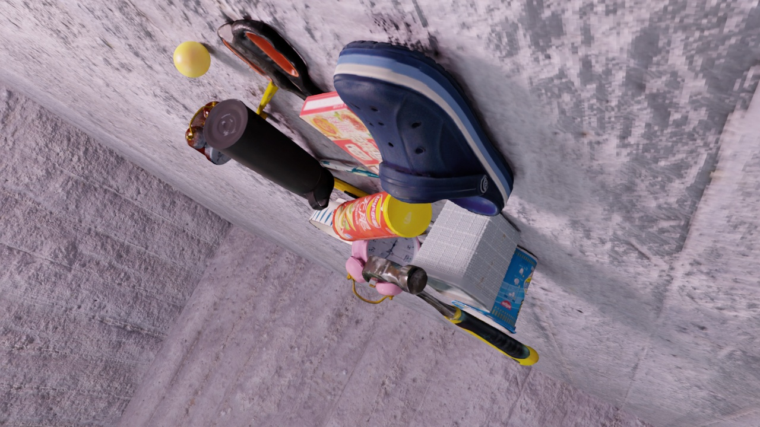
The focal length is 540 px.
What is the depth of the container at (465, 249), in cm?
68.7
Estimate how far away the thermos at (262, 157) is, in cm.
77.1
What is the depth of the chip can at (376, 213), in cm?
81.4
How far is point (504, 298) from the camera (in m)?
0.731
